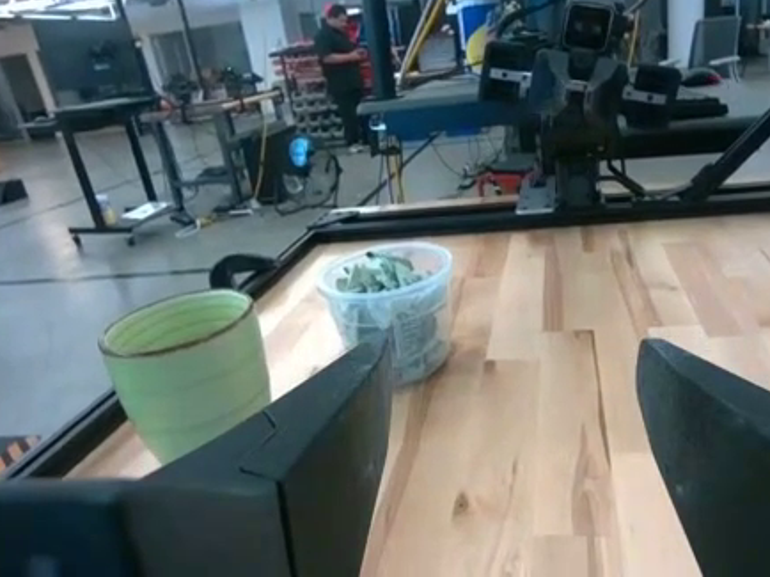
(1) left or right to line up w/ the green mug?
[A] left
[B] right
Solution: [A]
(2) how far do I still have to push forward to be even with the green mug
[A] 15.6 centimetres
[B] 21.9 centimetres
Solution: [A]
